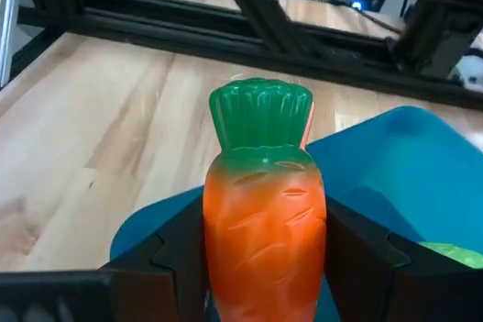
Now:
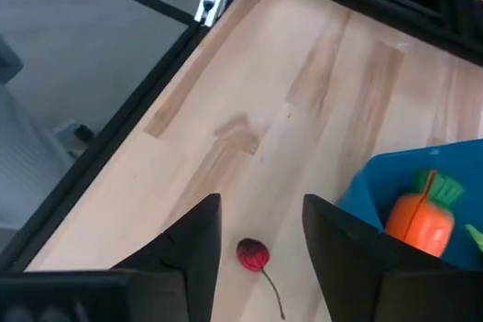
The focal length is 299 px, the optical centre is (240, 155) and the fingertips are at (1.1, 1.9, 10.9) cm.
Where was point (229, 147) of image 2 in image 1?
out of view
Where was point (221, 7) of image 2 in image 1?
out of view
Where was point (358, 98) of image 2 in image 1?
[188, 141]
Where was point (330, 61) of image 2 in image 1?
[150, 109]
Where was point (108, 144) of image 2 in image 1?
out of view
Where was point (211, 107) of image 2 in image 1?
out of view
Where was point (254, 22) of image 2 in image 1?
[50, 86]
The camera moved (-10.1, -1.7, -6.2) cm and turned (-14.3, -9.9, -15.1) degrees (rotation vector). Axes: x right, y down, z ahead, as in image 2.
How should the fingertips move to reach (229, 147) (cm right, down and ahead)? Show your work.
In image 1: out of view, so can't triangulate
Estimated depth ≈ 24.4 cm
Right of the camera = (x - centre x) * depth / focal length = (229 - 240) * 24.4 / 299 = -0.9 cm
Down from the camera = (y - centre y) * depth / focal length = (147 - 155) * 24.4 / 299 = -0.7 cm
From the fingertips = (right, down, depth) - fingertips = (-0.9, -0.7, 24.4) - (1.1, 1.9, 10.9) = (-2.0, -2.6, 13.5) cm
Between the fingers? no
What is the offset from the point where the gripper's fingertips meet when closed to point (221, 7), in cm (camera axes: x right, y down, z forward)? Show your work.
In image 1: out of view, so can't triangulate
Estimated depth ≈ 29.6 cm
Right of the camera = (x - centre x) * depth / focal length = (221 - 240) * 29.6 / 299 = -1.9 cm
Down from the camera = (y - centre y) * depth / focal length = (7 - 155) * 29.6 / 299 = -14.7 cm
From the fingertips = (right, down, depth) - fingertips = (-1.9, -14.7, 29.6) - (1.1, 1.9, 10.9) = (-3.0, -16.6, 18.7) cm
Between the fingers? no
